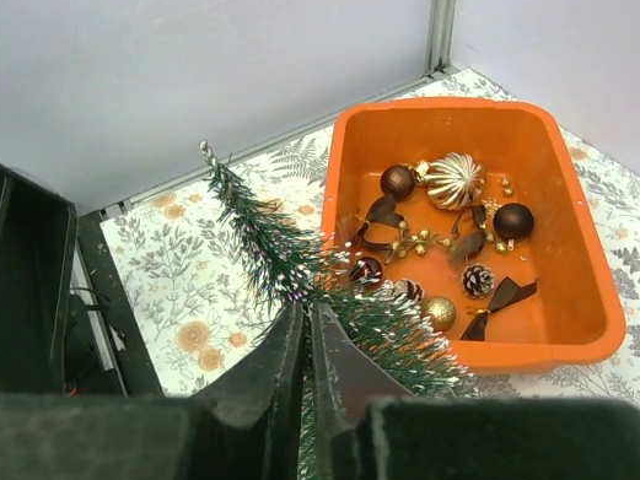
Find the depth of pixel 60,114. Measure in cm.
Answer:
66.7
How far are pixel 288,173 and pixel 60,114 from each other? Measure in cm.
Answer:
33.2
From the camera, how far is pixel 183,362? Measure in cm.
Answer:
55.0
